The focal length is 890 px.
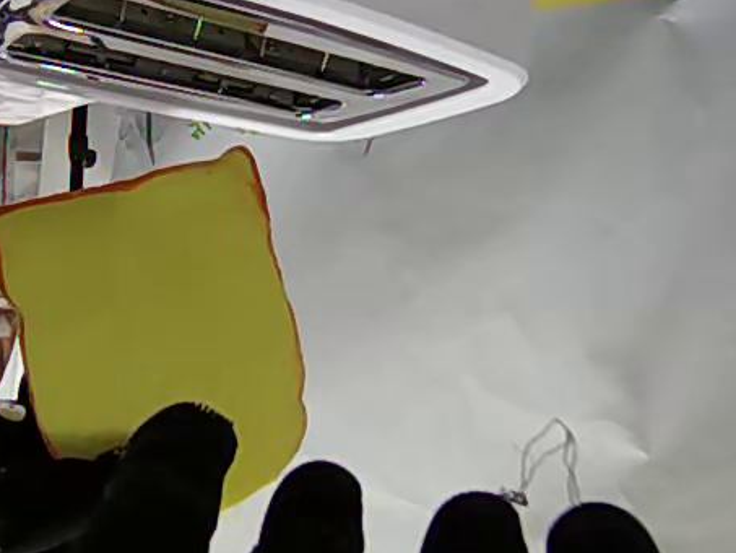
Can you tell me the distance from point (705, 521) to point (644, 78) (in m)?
0.393

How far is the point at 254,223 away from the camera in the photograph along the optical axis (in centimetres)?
35.6

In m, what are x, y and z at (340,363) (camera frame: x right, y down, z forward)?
(-0.033, 0.090, 0.957)

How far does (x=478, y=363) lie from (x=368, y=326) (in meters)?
0.121

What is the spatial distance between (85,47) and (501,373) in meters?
0.672

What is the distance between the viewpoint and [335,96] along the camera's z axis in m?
0.341

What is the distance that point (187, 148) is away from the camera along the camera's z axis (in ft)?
3.487

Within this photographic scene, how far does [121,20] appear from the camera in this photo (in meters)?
0.254

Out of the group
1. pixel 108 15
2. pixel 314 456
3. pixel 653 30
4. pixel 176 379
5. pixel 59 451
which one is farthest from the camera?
pixel 314 456

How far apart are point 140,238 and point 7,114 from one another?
0.765 metres

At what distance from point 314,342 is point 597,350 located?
0.288 m

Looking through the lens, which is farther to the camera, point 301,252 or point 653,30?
point 301,252

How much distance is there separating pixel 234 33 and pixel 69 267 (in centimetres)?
11.2

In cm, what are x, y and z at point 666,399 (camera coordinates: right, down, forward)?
(26.2, 10.7, 85.0)

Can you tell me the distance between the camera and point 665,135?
857 millimetres

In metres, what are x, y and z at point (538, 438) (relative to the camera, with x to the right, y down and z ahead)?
(0.156, 0.151, 0.888)

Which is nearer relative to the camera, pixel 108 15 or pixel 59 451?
pixel 108 15

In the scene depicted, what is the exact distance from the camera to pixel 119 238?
32.9 cm

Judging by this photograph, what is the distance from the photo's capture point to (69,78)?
1.034ft

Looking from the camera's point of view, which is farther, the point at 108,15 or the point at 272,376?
the point at 272,376

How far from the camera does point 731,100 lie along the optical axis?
0.842 metres

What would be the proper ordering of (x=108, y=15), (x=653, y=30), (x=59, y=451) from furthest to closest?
(x=653, y=30)
(x=59, y=451)
(x=108, y=15)

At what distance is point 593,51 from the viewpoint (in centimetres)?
87.6
